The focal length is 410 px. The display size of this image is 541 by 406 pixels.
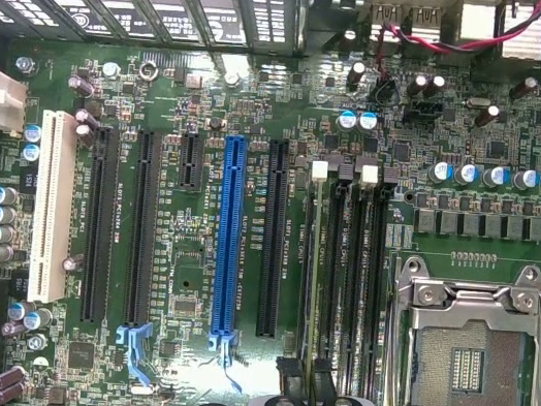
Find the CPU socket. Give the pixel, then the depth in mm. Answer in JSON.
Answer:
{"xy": [473, 349], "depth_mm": 182}

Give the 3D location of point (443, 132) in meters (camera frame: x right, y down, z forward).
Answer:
(0.083, -0.034, 0.192)

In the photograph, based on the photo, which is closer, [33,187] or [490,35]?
[490,35]

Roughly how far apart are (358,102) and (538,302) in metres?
0.126

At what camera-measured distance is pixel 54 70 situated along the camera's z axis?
201 mm

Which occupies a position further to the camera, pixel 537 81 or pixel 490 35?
pixel 537 81

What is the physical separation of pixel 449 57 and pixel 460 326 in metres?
0.124

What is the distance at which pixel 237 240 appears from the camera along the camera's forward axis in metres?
0.190

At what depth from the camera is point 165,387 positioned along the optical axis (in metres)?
0.189

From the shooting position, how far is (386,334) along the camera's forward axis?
0.186 metres

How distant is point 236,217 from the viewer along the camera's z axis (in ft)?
0.620

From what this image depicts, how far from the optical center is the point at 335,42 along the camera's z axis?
195mm

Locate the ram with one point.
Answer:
[313,278]

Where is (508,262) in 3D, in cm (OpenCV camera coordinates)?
(11.3, 2.8, 18.7)

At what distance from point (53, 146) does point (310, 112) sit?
4.66 inches

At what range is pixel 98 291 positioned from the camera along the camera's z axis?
0.191m

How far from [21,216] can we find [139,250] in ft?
0.194

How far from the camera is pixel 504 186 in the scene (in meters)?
0.189
